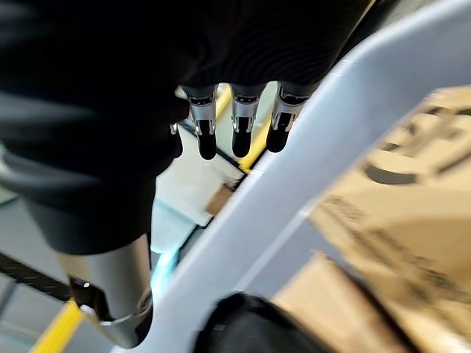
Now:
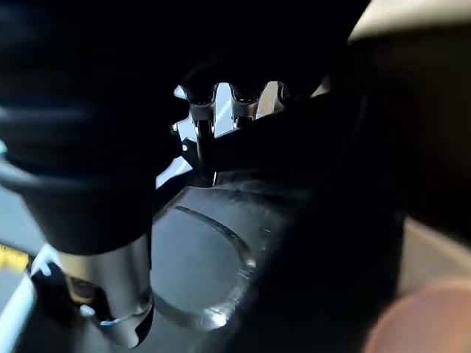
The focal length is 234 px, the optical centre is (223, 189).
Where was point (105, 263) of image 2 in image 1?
on the gripper
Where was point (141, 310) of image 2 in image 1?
on the gripper
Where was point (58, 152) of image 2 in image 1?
on the gripper
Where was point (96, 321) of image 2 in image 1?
on the gripper
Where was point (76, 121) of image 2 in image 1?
on the gripper
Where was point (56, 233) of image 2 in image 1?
on the gripper
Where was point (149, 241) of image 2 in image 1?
on the gripper
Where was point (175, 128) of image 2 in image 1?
on the gripper
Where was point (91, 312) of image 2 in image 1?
on the gripper
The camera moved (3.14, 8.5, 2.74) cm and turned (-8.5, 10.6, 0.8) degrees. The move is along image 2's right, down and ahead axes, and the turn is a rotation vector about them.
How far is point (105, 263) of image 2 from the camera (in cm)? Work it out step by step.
Match in image 1: it moves with the camera, so can't triangulate
Depth ≈ 7.0 cm
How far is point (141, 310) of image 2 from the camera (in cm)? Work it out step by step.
Match in image 1: it moves with the camera, so can't triangulate
Depth ≈ 8.8 cm
